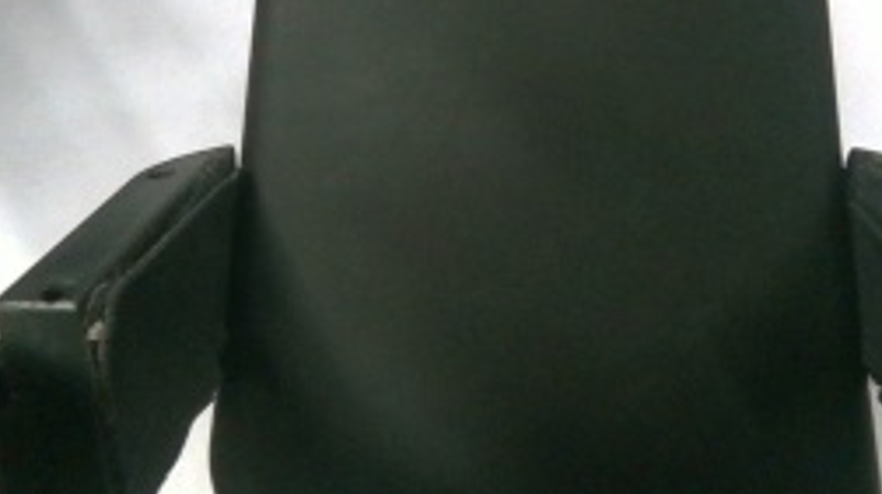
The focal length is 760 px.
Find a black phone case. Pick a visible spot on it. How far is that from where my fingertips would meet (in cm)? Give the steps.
Where the fingertips would meet: at (517, 197), depth ≈ 11.2 cm
Black phone case: at (544, 390), depth ≈ 8.2 cm
Ahead = object depth - fingertip depth = 8.2 - 11.2 = -3.0 cm
Right of the fingertips ≈ 0.1 cm
Down from the fingertips ≈ 1.9 cm
Total distance = √(ahead² + right² + down²) = √((-3.0)² + 0.1² + 1.9²) = 3.6 cm
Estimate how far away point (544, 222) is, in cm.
8.5
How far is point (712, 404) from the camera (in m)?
0.081
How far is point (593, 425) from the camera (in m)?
0.082
